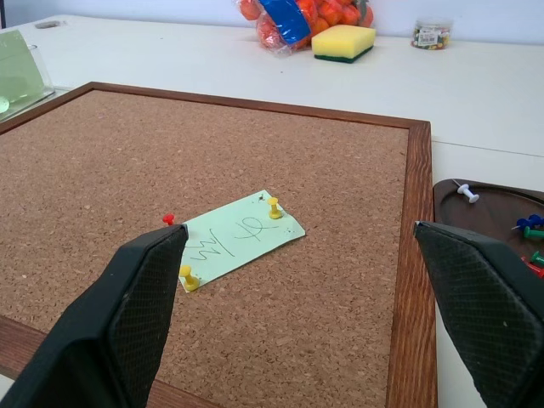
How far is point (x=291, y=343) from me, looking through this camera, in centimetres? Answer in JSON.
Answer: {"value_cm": 14.4}
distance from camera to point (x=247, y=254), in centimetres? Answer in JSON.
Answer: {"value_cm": 18.5}
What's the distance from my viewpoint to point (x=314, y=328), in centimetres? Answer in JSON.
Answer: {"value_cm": 14.9}
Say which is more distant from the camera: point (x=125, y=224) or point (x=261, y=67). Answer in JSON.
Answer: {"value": "point (x=261, y=67)"}
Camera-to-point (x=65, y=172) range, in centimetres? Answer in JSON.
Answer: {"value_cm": 25.4}
